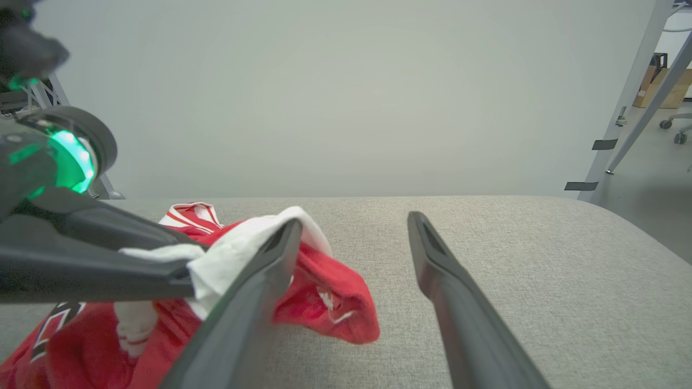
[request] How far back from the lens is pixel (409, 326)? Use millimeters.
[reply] Estimated at 203 millimeters.
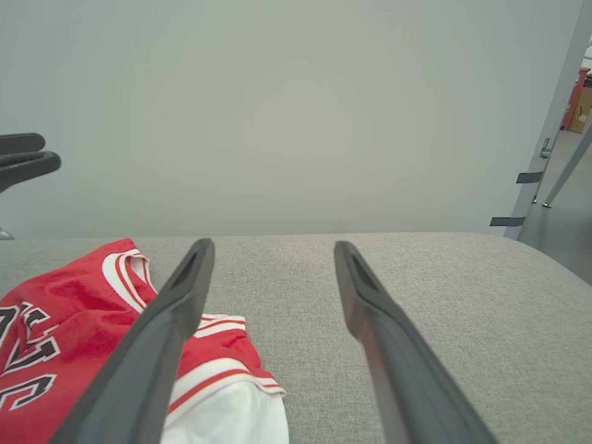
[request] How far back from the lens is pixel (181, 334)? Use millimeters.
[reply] Estimated at 76 millimeters.
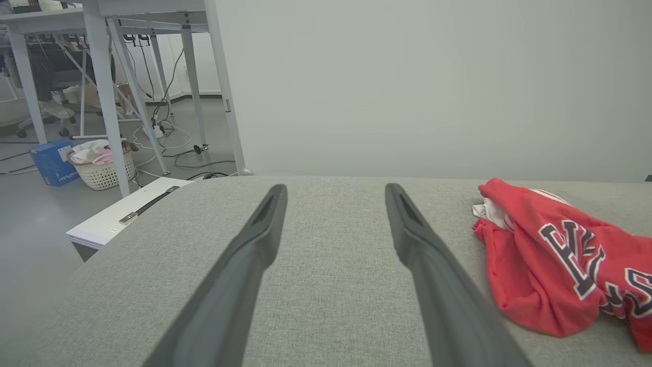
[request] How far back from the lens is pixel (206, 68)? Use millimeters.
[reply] Estimated at 2541 millimeters.
